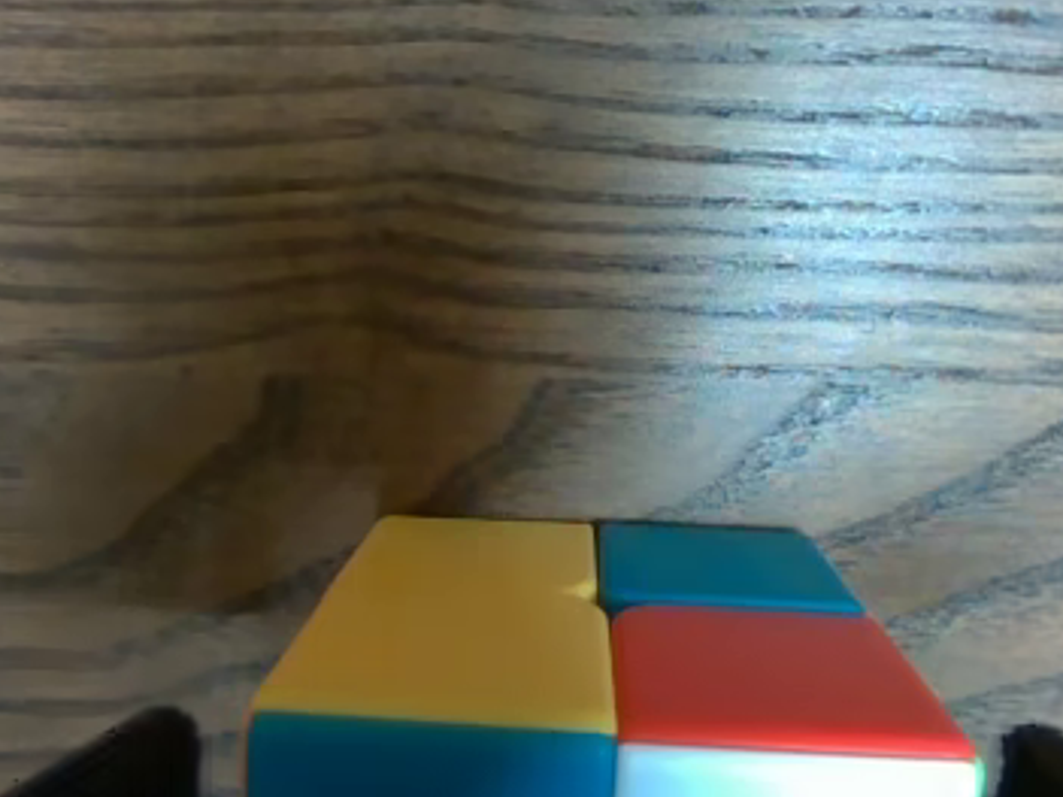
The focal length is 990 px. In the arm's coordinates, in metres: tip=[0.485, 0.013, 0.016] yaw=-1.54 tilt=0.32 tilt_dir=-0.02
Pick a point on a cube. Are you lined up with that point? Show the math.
Cube: pixel (537, 616)
Going straight down, the gripper lands at: (592, 758)
Gap right in the picture ≈ -0.005 m
Gap up in the picture ≈ 0.018 m
Picture right, in the arm's axes = (cos(yaw), sin(yaw)) = (cos(-1.54), sin(-1.54)) = (0.031, -1.000)
Picture up, in the arm's axes = (-sin(yaw), cos(yaw)) = (1.000, 0.031)
Move = gap right × picture right + gap up × picture up = -0.005 × (0.031, -1.000) + 0.018 × (1.000, 0.031) = (0.018, 0.006) m
Goal = tip + move = (0.485, 0.013) + (0.018, 0.006) = (0.503, 0.019) m
Length of the move = √(0.018² + 0.006²) = 0.019 m
Lined up (within 0.02 m)? 0.019 < 0.02, so yes
